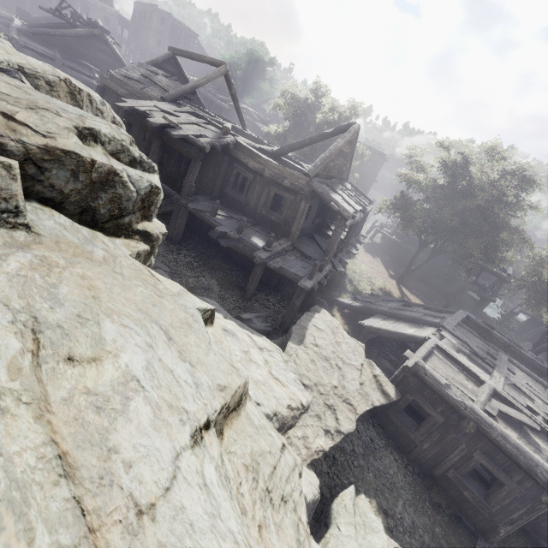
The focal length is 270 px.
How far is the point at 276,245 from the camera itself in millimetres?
12539

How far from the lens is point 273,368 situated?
7781 millimetres

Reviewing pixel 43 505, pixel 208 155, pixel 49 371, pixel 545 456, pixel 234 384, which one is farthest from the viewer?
pixel 208 155

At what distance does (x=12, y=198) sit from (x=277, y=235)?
11.6m

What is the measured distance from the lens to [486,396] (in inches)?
368

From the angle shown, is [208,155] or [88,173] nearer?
[88,173]

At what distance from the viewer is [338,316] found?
50.8 ft

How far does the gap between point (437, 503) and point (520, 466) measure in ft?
9.04

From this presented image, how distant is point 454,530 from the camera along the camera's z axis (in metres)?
8.29

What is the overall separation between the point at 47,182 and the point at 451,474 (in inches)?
497

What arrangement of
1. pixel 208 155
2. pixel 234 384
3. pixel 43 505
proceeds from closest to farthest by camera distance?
pixel 43 505, pixel 234 384, pixel 208 155

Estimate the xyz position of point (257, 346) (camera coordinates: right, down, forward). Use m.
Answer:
(-0.51, 2.20, 8.32)

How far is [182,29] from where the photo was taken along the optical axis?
43156 mm

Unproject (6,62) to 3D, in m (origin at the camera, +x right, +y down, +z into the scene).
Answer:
(-5.07, -4.02, 5.20)

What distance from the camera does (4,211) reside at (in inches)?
94.4

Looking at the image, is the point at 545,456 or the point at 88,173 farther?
the point at 545,456

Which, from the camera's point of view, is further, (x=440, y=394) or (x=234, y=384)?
(x=440, y=394)

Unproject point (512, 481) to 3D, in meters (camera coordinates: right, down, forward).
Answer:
(6.83, 5.95, 7.85)

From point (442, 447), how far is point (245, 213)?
12.4 metres

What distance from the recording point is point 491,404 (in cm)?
917

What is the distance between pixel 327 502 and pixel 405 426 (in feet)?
13.7

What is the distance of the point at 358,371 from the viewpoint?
30.0 ft

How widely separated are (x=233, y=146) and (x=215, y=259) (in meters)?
5.60
